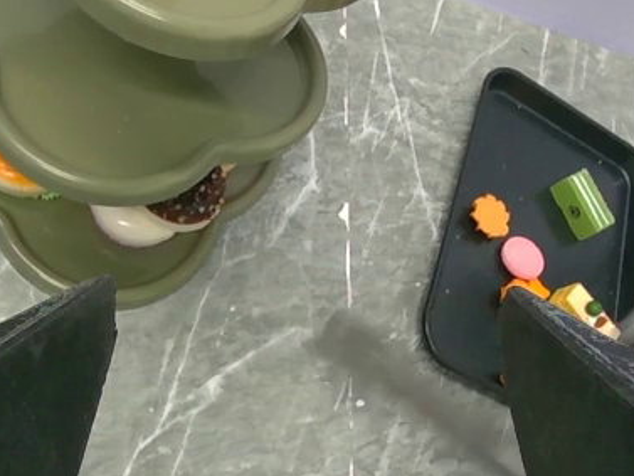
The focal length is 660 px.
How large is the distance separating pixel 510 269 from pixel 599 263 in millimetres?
132

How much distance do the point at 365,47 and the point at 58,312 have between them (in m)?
0.58

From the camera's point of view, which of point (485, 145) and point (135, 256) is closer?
point (135, 256)

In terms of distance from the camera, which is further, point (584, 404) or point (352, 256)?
point (352, 256)

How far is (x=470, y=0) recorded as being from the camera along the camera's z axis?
74.2cm

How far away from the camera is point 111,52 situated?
15.04 inches

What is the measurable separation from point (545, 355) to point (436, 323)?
47.7 centimetres

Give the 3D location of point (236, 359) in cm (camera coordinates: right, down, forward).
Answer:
(-6.1, 9.1, 50.3)

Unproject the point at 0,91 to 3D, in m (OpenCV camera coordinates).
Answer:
(-0.164, -0.076, 0.340)

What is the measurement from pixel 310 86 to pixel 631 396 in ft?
1.20

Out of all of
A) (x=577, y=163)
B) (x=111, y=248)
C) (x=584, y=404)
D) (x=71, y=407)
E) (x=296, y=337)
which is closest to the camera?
(x=584, y=404)

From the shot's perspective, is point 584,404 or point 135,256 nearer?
point 584,404

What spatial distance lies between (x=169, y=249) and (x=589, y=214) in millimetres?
428

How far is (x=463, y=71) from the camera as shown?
0.70 meters

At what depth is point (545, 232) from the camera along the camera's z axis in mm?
673

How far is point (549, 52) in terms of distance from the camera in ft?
2.52

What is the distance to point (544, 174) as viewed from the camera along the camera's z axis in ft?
2.29

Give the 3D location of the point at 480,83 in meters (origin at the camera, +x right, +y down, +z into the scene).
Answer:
(0.177, -0.168, 0.705)

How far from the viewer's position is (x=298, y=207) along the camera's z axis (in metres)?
0.57

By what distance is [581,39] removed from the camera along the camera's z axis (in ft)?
2.63

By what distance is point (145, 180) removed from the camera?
0.35 meters

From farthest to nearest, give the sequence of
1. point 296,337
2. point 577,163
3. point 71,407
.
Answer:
point 577,163 > point 296,337 > point 71,407

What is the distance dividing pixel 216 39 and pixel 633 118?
2.257 feet
